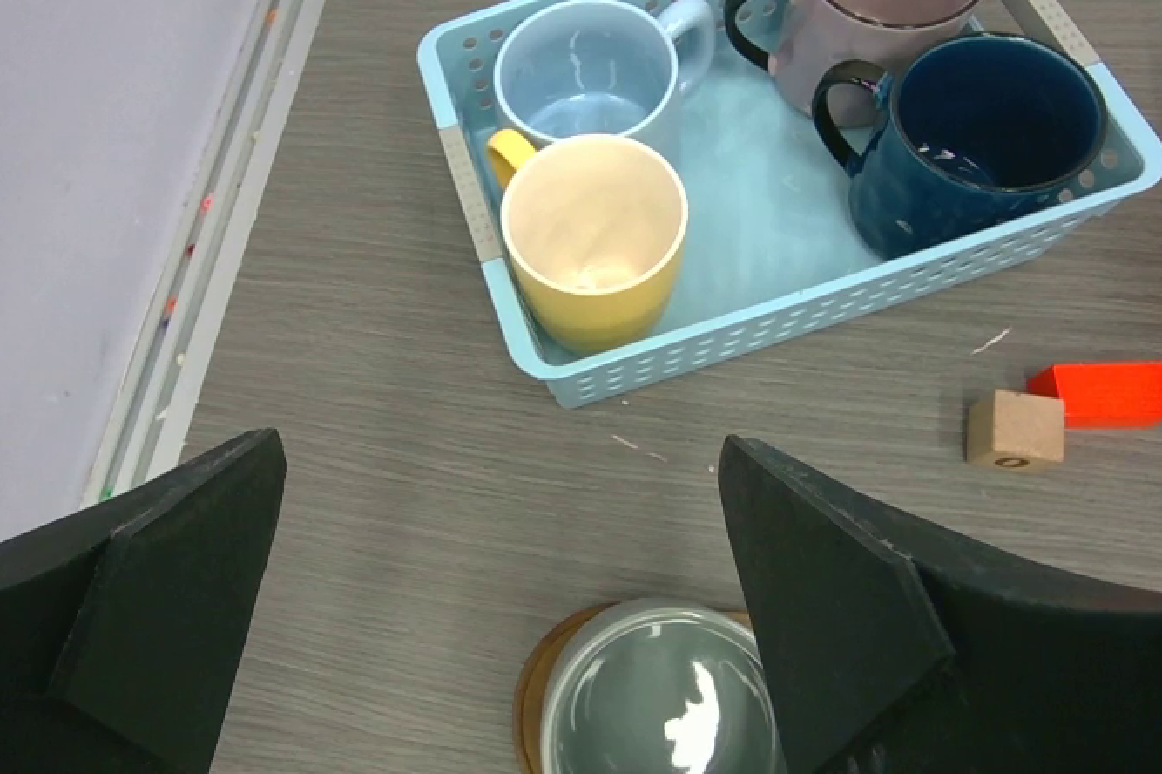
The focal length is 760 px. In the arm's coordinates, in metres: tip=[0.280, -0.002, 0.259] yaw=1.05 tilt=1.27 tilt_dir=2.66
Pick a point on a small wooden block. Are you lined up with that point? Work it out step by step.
Small wooden block: at (1018, 420)
Spot straight below the gripper: (565, 582)
Error right in the picture: about 0.212 m
Error up in the picture: about 0.063 m
Picture right, in the arm's axes = (cos(yaw), sin(yaw)) = (cos(1.05), sin(1.05)) = (0.498, 0.867)
Picture up, in the arm's axes = (-sin(yaw), cos(yaw)) = (-0.867, 0.498)
Move = error right * picture right + error up * picture up = 0.212 * (0.498, 0.867) + 0.063 * (-0.867, 0.498) = (0.051, 0.215) m
Goal = tip + move = (0.280, -0.002) + (0.051, 0.215) = (0.331, 0.213) m
Length of the move = sqrt(0.051^2 + 0.215^2) = 0.221 m
Lined up (within 0.02 m)? 0.221 >= 0.02, so no
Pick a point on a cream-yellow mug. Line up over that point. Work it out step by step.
Cream-yellow mug: at (596, 194)
Spot straight below the gripper: (565, 582)
Error right in the picture: about 0.025 m
Error up in the picture: about 0.157 m
Picture right, in the arm's axes = (cos(yaw), sin(yaw)) = (cos(1.05), sin(1.05)) = (0.498, 0.867)
Picture up, in the arm's axes = (-sin(yaw), cos(yaw)) = (-0.867, 0.498)
Move = error right * picture right + error up * picture up = 0.025 * (0.498, 0.867) + 0.157 * (-0.867, 0.498) = (-0.124, 0.100) m
Goal = tip + move = (0.280, -0.002) + (-0.124, 0.100) = (0.156, 0.098) m
Length of the move = sqrt((-0.124)^2 + 0.100^2) = 0.159 m
Lined up before the move (within 0.02 m)? 0.159 >= 0.02, so no
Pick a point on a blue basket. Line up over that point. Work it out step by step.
Blue basket: at (781, 272)
Spot straight below the gripper: (565, 582)
Error right in the picture: about 0.124 m
Error up in the picture: about 0.158 m
Picture right, in the arm's axes = (cos(yaw), sin(yaw)) = (cos(1.05), sin(1.05)) = (0.498, 0.867)
Picture up, in the arm's axes = (-sin(yaw), cos(yaw)) = (-0.867, 0.498)
Move = error right * picture right + error up * picture up = 0.124 * (0.498, 0.867) + 0.158 * (-0.867, 0.498) = (-0.075, 0.186) m
Goal = tip + move = (0.280, -0.002) + (-0.075, 0.186) = (0.205, 0.184) m
Length of the move = sqrt((-0.075)^2 + 0.186^2) = 0.201 m
Lined up before the move (within 0.02 m)? 0.201 >= 0.02, so no
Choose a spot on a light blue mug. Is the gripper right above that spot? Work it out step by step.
Light blue mug: at (591, 75)
Spot straight below the gripper: (565, 582)
Error right in the picture: about 0.027 m
Error up in the picture: about 0.261 m
Picture right, in the arm's axes = (cos(yaw), sin(yaw)) = (cos(1.05), sin(1.05)) = (0.498, 0.867)
Picture up, in the arm's axes = (-sin(yaw), cos(yaw)) = (-0.867, 0.498)
Move = error right * picture right + error up * picture up = 0.027 * (0.498, 0.867) + 0.261 * (-0.867, 0.498) = (-0.213, 0.153) m
Goal = tip + move = (0.280, -0.002) + (-0.213, 0.153) = (0.067, 0.151) m
Length of the move = sqrt((-0.213)^2 + 0.153^2) = 0.262 m
Lined up (within 0.02 m)? 0.262 >= 0.02, so no
